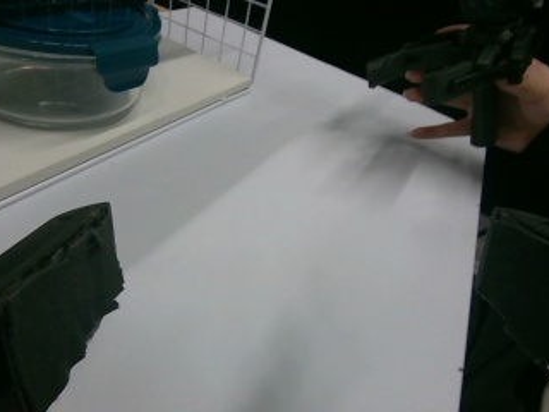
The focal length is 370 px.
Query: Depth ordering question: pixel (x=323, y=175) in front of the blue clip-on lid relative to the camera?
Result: no
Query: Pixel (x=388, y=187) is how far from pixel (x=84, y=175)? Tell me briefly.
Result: Around 253 mm, point to point.
